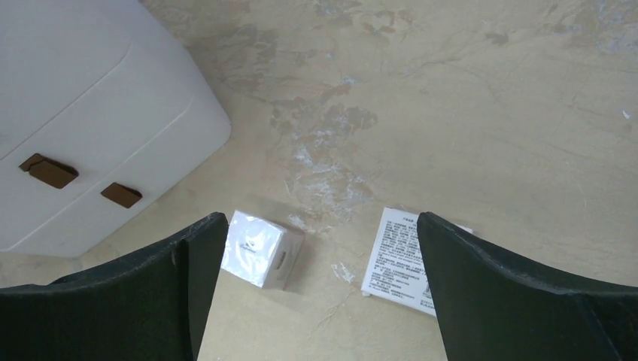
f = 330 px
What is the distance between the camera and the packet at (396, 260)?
0.285m
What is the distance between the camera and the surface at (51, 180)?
0.289m
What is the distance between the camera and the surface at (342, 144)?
0.350m
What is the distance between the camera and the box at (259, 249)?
0.287m
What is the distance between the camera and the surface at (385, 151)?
0.333m
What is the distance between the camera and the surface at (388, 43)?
0.373m
